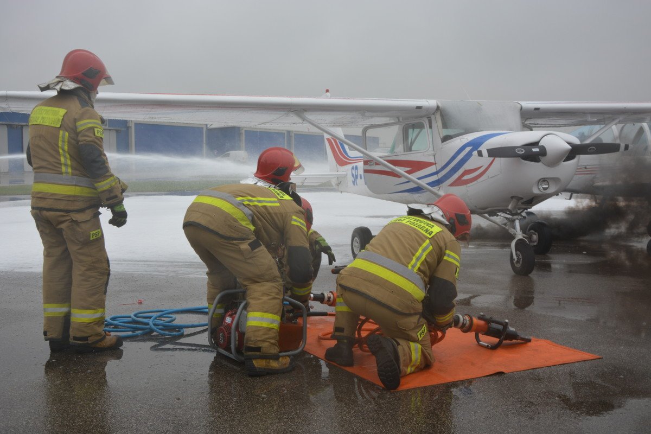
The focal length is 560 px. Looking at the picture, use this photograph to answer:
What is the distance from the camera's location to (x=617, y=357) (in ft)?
13.6

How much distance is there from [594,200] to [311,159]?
37.6 m

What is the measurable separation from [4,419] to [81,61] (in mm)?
2740

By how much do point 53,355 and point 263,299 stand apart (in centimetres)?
174

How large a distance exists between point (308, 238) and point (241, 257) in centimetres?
89

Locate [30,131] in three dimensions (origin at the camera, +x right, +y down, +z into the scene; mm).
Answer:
(-2319, -675, 4398)

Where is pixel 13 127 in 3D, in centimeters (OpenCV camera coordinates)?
(-1865, -533, 3347)

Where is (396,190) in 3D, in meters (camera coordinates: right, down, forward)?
(1.31, -0.49, 10.29)

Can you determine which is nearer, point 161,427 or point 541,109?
point 161,427

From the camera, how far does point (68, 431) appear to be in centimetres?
292

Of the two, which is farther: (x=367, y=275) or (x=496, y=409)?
(x=367, y=275)

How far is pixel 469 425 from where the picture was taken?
3.03 meters

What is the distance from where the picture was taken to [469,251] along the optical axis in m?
9.95

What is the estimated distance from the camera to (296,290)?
432 cm

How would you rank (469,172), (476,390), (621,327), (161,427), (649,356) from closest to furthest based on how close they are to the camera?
(161,427)
(476,390)
(649,356)
(621,327)
(469,172)

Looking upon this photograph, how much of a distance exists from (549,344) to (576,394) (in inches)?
39.4

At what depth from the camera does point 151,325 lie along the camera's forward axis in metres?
4.77

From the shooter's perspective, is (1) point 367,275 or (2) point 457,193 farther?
(2) point 457,193

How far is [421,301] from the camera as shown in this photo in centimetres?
385

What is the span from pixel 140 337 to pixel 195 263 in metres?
3.72

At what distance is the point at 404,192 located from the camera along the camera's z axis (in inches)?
399

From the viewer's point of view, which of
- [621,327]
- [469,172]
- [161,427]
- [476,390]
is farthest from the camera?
[469,172]

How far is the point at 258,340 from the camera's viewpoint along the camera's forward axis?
3.78 meters
